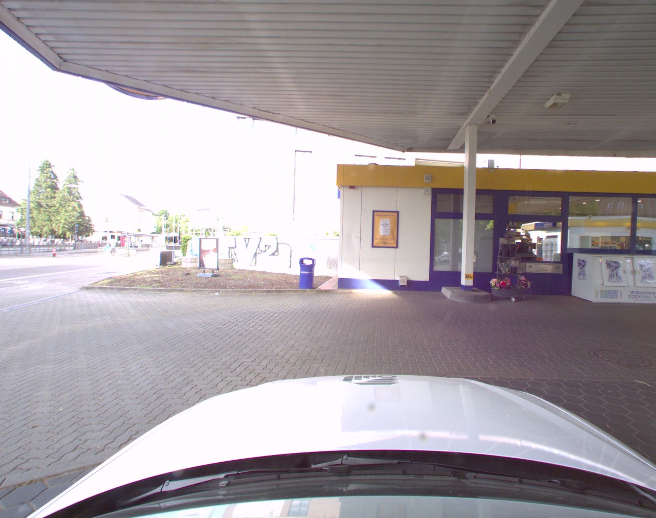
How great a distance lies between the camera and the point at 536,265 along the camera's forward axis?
8.58 metres

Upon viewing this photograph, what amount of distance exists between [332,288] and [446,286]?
325 centimetres

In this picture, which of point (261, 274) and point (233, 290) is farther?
point (261, 274)

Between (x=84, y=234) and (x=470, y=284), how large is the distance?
8198 centimetres

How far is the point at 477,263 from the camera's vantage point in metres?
8.91

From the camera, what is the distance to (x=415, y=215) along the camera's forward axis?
357 inches

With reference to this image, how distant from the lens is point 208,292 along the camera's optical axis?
33.3 feet

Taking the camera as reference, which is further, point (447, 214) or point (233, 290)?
point (233, 290)

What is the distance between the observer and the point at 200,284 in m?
11.2

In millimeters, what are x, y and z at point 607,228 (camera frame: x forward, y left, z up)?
(12406, -11736, 1244)

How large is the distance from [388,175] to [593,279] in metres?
5.94

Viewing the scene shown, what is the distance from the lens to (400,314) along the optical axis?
21.9 ft

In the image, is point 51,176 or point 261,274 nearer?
point 261,274

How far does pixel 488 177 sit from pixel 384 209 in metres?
3.01

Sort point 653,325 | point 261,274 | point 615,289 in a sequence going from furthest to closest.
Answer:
point 261,274 → point 615,289 → point 653,325

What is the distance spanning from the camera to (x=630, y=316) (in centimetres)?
627

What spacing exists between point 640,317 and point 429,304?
14.2 ft

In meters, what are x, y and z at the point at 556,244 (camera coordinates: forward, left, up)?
(8.69, -6.61, 0.41)

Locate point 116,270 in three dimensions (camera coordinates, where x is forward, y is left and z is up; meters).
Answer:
(21.07, 12.33, -0.62)

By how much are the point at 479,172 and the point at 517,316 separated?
4321mm

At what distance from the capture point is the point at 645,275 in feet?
24.0

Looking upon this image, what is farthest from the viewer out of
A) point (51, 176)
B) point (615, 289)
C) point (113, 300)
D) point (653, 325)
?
point (51, 176)

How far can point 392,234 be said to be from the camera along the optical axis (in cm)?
913
